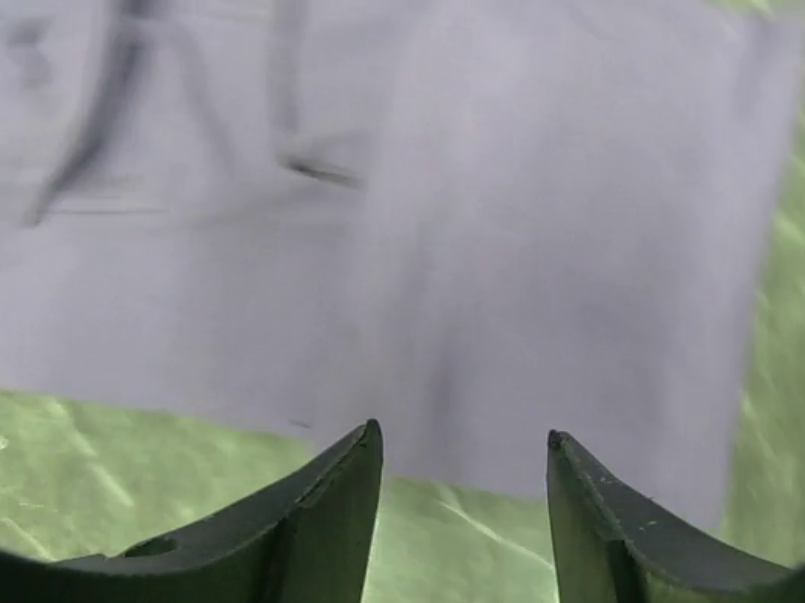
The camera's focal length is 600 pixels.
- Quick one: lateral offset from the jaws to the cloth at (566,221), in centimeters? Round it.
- Relative to the jaws, the side-to-side position of the cloth at (566,221) is 4 cm right.
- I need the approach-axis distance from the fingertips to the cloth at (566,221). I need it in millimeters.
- The fingertips would draw even with the cloth at (566,221) after a forward move of 155 mm.
